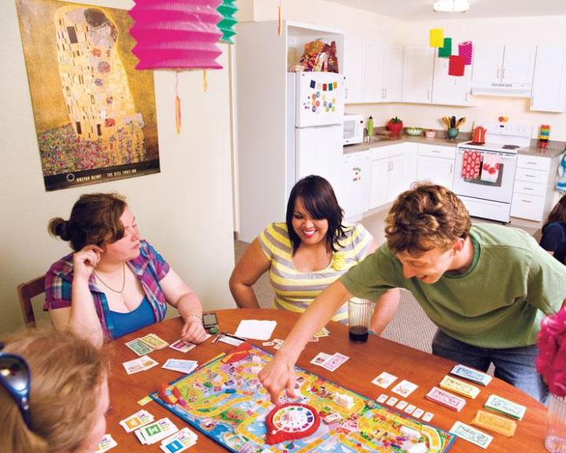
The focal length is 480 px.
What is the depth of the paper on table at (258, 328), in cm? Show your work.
Edges: (236, 328), (274, 330)
True span ≈ 14.2 cm
Span in pixels = √((274 - 236)² + (330 - 328)²) = 38 px
Distance from the camera = focal length · true span / span in pixels = 480 · 14.2 / 38 = 179.4 cm
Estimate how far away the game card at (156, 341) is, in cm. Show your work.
Edges: (141, 338), (168, 344)
True span ≈ 10.3 cm
Span in pixels = √((168 - 141)² + (344 - 338)²) = 28 px
Distance from the camera = focal length · true span / span in pixels = 480 · 10.3 / 28 = 176.6 cm
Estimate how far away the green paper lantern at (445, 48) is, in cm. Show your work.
Edges: (445, 37), (444, 58)
True span ≈ 26.5 cm
Span in pixels = √((445 - 444)² + (58 - 37)²) = 21 px
Distance from the camera = focal length · true span / span in pixels = 480 · 26.5 / 21 = 605.7 cm
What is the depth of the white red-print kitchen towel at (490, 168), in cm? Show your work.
Edges: (492, 154), (488, 182)
True span ≈ 34.3 cm
Span in pixels = √((492 - 488)² + (182 - 154)²) = 28 px
Distance from the camera = focal length · true span / span in pixels = 480 · 34.3 / 28 = 588.0 cm
